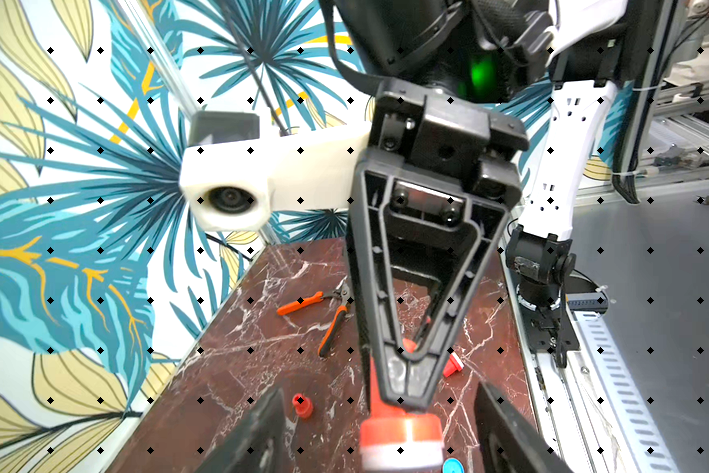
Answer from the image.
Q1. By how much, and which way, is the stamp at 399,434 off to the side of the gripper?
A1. Right 0.5 cm.

